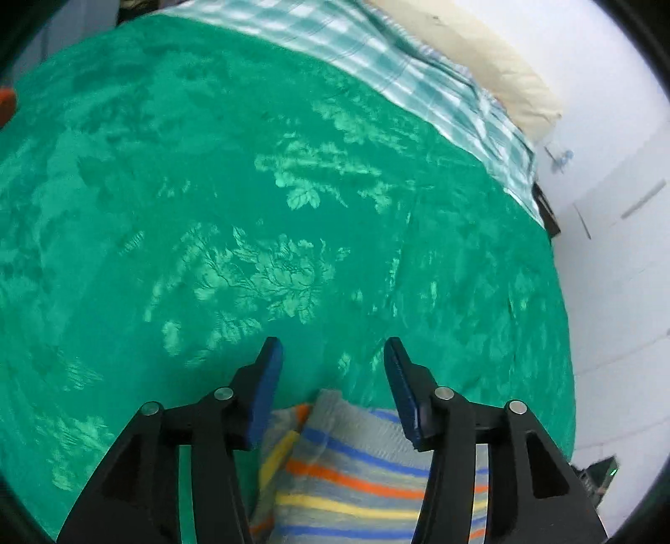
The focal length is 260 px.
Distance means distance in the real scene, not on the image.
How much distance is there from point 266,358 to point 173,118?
1.053 feet

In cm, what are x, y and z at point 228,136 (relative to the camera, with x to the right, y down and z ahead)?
(-12.4, -16.9, 25.8)

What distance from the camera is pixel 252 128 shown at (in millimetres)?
281

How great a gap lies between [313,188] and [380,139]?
0.227m

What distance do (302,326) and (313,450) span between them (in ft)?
0.319

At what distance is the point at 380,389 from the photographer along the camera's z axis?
204 mm

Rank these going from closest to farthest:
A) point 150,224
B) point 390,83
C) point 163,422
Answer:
point 163,422 < point 150,224 < point 390,83

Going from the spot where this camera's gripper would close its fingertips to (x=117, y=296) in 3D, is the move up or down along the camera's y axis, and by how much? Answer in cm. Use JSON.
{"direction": "up", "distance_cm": 2.1}

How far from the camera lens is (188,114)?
24.8 cm

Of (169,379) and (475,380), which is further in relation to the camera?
(475,380)

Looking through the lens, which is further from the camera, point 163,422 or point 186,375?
point 186,375

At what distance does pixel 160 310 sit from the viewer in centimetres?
15.8

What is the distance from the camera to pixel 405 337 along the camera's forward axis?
239mm

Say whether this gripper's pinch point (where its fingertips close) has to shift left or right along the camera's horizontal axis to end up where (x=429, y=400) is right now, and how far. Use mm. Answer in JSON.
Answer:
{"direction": "right", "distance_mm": 33}

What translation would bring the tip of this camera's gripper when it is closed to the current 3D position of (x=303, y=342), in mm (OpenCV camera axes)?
(-22, 15, 66)

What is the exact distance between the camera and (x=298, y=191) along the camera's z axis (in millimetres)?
263

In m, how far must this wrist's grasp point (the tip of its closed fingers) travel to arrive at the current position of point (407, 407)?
0.059

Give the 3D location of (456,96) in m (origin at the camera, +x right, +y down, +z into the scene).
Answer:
(0.504, -0.733, 0.766)

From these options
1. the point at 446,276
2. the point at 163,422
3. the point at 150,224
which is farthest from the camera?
the point at 446,276

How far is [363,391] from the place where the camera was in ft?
0.649

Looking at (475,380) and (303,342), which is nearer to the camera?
(303,342)

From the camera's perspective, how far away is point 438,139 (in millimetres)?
579

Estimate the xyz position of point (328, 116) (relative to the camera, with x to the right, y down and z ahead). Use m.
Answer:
(-0.005, -0.268, 0.372)

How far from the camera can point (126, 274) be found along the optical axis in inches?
6.05

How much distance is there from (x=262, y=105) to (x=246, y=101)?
0.084ft

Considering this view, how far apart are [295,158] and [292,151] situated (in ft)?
0.049

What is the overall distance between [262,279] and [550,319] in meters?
0.623
